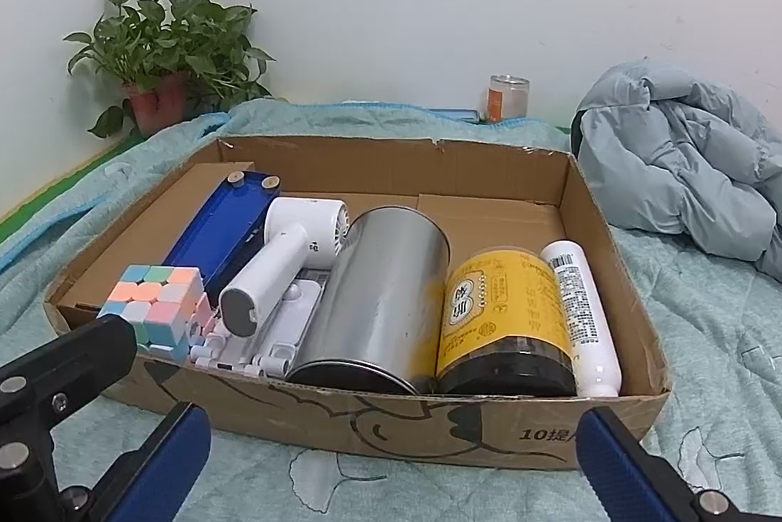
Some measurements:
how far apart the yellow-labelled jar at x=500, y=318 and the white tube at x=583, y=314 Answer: 3.8 inches.
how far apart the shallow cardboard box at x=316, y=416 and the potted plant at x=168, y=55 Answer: 30.0 inches.
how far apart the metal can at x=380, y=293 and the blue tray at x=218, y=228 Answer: 6.4 inches.
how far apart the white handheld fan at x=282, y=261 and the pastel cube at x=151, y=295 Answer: 3.5 inches.
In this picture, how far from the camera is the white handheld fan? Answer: 11.1 inches.
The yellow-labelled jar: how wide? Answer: 3.1 inches.
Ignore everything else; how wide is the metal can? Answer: 3.0 inches.
